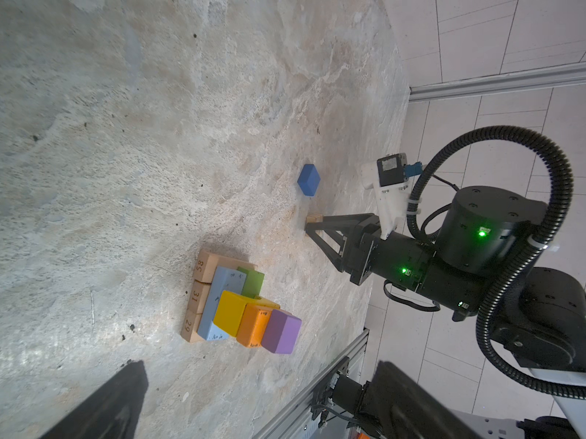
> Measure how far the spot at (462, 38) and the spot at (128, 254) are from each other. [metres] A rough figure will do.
0.77 metres
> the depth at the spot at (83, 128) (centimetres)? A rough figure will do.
13 centimetres
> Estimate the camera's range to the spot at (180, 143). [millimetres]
187 millimetres
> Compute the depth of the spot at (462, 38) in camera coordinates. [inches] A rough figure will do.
24 inches
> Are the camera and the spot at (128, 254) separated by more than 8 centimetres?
yes
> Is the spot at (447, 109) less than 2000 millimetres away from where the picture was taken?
yes
